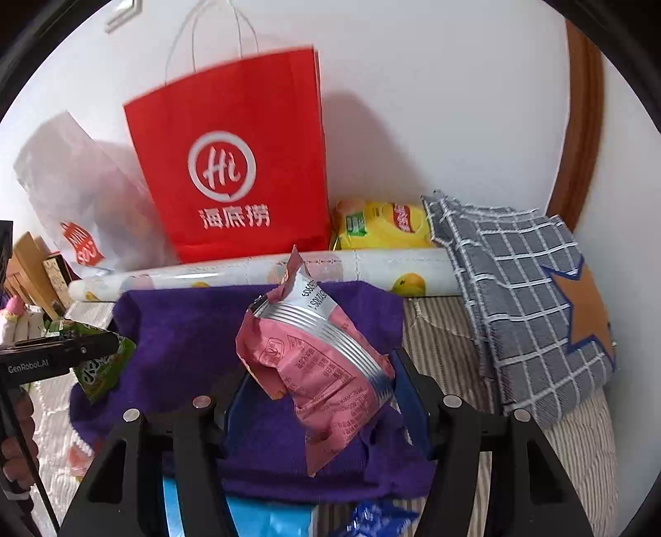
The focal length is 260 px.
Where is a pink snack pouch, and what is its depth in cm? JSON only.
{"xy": [318, 363], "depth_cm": 9.2}
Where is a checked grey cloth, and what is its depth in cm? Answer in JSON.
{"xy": [516, 289], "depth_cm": 24.1}
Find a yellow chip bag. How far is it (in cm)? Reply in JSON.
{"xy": [380, 223], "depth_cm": 33.7}
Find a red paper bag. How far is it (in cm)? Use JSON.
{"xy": [231, 165], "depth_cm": 23.7}
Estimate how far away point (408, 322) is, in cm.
27.9
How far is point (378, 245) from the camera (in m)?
0.315
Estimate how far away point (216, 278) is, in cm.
27.9
